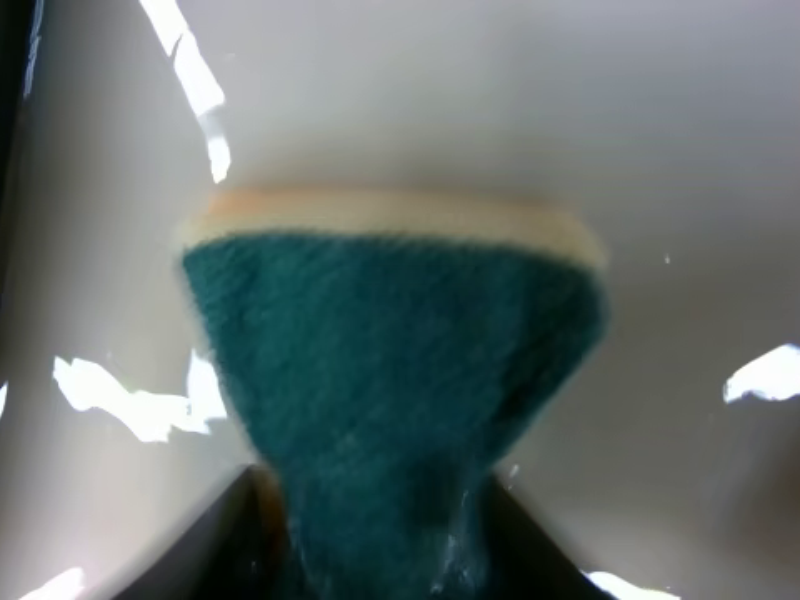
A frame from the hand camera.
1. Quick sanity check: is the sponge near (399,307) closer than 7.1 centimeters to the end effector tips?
Yes
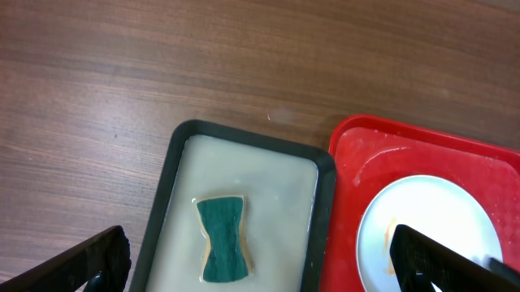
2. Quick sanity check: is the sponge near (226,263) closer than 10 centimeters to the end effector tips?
No
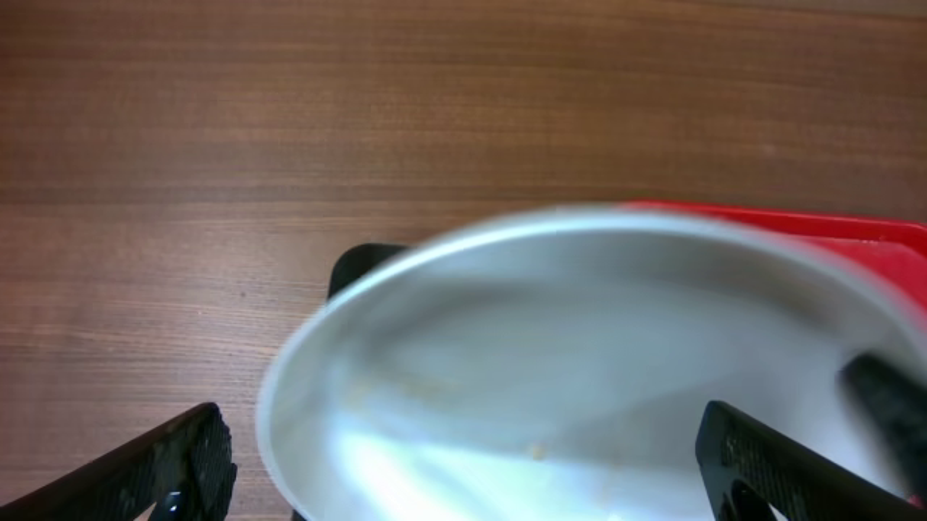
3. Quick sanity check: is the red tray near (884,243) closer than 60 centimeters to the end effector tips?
Yes
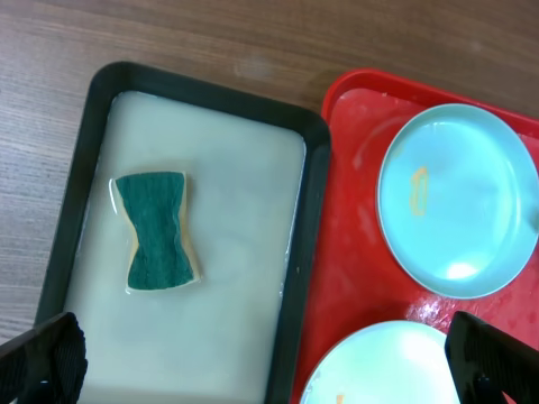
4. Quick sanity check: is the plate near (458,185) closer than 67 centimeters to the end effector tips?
Yes
